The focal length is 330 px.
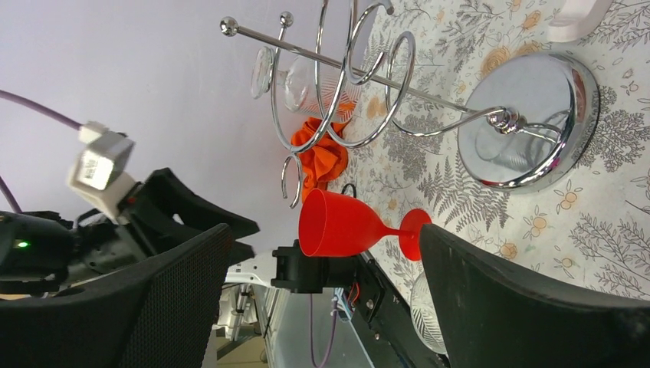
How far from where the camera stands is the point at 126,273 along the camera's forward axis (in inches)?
3.55

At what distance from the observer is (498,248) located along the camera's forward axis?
0.356 metres

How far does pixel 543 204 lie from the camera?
0.318 meters

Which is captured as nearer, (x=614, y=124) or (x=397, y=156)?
(x=614, y=124)

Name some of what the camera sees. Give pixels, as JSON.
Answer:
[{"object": "clear wine glass", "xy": [295, 77]}]

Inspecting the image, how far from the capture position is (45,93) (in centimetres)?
61.8

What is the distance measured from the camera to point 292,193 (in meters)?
0.857

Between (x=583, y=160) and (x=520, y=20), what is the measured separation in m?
0.184

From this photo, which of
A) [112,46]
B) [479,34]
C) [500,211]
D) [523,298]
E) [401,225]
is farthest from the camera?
[112,46]

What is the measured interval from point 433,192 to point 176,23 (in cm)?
57.1

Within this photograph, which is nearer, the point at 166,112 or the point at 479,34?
the point at 479,34

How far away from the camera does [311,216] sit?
1.418 feet

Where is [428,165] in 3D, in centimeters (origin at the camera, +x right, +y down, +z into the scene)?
(14.4, -3.3, 47.9)

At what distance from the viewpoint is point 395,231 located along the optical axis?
46.1 cm

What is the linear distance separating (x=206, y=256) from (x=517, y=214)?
32.8 cm

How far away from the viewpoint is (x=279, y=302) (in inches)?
38.83

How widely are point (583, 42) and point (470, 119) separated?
5.08 inches

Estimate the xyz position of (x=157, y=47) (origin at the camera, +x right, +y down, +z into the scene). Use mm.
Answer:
(-332, -273, 640)
